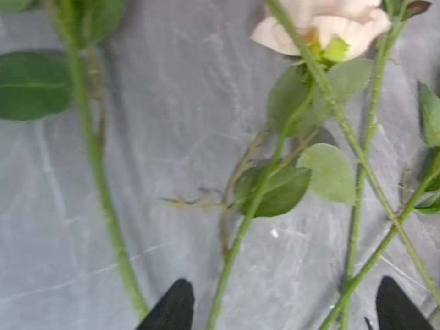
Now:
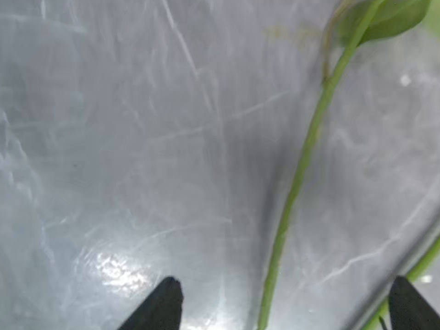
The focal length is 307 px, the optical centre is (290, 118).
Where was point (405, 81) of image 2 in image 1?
[275, 234]
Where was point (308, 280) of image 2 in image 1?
out of view
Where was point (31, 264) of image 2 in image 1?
out of view
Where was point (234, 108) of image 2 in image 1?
[103, 262]
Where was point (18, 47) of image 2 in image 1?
out of view
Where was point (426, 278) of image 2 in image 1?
out of view
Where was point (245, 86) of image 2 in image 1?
[120, 238]
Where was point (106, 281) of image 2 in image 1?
out of view
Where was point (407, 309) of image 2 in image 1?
on the gripper
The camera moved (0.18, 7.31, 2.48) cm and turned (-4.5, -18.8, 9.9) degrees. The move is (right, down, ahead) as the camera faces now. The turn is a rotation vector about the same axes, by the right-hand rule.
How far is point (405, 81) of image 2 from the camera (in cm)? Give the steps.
Same point in image 1: (275, 234)
Lens distortion: small, but non-square pixels can throw off triangulation
Depth by eye ≈ 18.2 cm
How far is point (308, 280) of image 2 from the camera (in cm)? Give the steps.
Same point in image 1: out of view, so can't triangulate
Depth by eye ≈ 16.0 cm
